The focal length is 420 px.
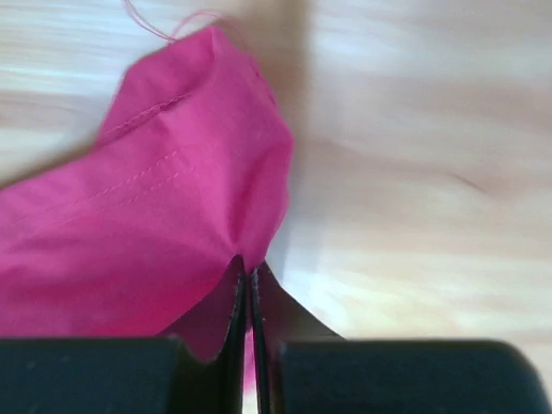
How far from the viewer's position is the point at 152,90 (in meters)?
0.128

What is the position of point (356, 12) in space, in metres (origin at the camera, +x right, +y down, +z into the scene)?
(0.022, -0.055, 0.118)

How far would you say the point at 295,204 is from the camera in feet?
0.516

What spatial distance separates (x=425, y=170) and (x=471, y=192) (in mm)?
22

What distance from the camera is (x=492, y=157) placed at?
148 millimetres

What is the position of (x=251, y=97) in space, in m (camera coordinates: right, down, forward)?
(-0.008, -0.034, 0.127)

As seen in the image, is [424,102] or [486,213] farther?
[486,213]

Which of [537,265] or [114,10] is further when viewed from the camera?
[537,265]

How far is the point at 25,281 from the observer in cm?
16.3

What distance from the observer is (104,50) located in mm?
121

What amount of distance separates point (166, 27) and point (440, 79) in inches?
3.32

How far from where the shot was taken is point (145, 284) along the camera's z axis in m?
0.164

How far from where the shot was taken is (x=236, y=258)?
141mm

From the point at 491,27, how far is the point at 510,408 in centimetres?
12.0

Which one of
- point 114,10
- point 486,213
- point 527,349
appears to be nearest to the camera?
point 114,10

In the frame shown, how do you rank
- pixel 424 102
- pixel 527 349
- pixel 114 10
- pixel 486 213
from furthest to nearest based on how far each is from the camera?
pixel 527 349, pixel 486 213, pixel 424 102, pixel 114 10

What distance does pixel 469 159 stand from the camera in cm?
14.8

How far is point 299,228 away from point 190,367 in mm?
128

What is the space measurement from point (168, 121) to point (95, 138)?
0.028 meters

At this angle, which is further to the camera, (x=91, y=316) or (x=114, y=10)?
(x=91, y=316)

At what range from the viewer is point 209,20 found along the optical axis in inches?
4.62

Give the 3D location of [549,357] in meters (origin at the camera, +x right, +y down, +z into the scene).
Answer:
(0.143, 0.079, 0.221)
